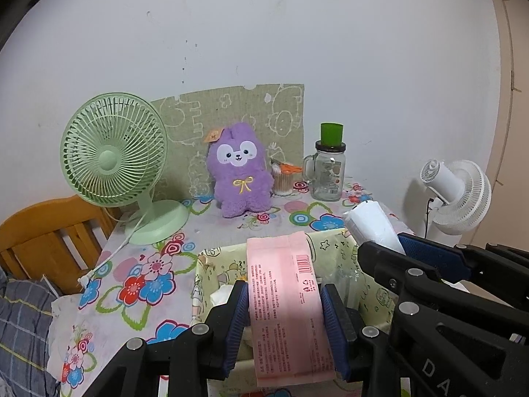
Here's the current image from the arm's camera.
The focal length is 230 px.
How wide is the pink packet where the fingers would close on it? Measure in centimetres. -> 3.7 centimeters
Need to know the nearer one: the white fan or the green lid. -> the green lid
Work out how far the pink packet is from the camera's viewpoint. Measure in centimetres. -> 9.7 centimeters
